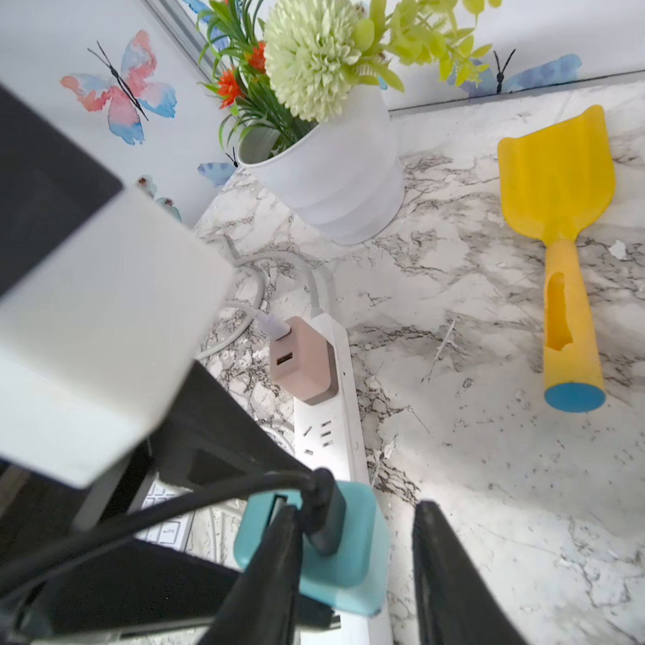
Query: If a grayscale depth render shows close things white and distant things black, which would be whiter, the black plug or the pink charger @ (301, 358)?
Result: the black plug
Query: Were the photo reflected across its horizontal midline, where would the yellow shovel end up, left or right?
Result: right
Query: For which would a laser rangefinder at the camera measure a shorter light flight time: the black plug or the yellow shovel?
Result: the black plug
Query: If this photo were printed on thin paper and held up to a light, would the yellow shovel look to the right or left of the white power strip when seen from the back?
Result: left
